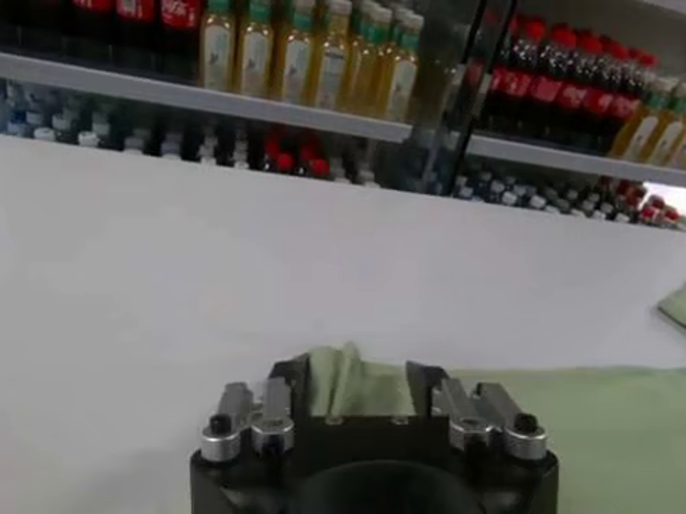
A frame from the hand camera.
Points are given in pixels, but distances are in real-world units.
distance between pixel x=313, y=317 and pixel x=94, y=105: 96.9 cm.
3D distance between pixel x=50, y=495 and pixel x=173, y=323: 10.2 cm.
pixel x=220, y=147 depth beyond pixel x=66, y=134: 13.7 cm.
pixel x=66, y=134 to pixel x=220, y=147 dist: 30.4 cm.
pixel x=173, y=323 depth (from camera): 25.4 cm.
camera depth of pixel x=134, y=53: 82.1 cm.
